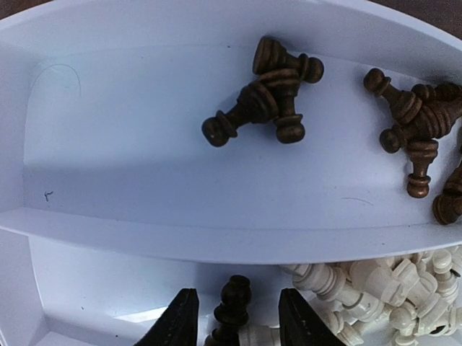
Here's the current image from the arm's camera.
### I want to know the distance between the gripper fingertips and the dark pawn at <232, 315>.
0.7 cm.

